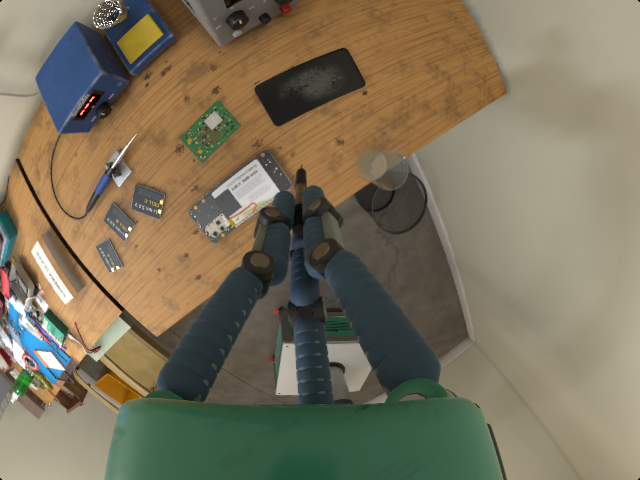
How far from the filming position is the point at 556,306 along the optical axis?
1.798 feet

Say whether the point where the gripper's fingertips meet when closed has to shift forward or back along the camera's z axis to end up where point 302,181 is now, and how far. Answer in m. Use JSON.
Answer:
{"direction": "forward", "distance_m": 0.033}

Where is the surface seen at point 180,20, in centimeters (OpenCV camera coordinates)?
(-21.3, -33.6, 21.1)

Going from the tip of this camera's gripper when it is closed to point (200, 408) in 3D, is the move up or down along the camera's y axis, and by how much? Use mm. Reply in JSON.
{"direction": "down", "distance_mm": 41}

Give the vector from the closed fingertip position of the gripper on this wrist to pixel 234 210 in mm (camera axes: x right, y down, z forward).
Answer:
(-115, -25, 179)

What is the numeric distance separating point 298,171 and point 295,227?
9.4cm

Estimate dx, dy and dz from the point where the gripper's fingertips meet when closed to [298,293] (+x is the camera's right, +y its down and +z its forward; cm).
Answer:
(0.3, 4.5, -5.1)

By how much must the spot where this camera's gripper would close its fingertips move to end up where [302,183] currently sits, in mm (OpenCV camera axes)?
(-1, -27, 30)

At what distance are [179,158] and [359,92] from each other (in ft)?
0.95

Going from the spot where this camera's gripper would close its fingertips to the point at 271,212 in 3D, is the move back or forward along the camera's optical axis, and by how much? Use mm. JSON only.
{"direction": "back", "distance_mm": 33}

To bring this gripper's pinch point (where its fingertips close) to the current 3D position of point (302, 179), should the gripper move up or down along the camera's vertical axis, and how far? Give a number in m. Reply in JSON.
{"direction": "up", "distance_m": 0.032}

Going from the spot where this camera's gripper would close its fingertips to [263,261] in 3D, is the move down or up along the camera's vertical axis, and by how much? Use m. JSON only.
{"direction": "down", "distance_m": 0.029}

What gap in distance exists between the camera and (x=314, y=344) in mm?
103

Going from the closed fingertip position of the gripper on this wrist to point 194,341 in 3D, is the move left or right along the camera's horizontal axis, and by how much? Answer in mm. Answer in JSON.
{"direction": "left", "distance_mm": 24}

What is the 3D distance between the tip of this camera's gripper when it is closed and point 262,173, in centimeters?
19.6

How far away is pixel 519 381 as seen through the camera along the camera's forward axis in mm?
1118

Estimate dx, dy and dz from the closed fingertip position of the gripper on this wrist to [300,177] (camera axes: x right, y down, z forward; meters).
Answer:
(-0.003, -0.035, 0.040)

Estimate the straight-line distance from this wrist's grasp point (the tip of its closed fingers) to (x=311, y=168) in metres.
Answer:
0.20

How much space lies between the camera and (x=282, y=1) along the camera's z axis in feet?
0.60
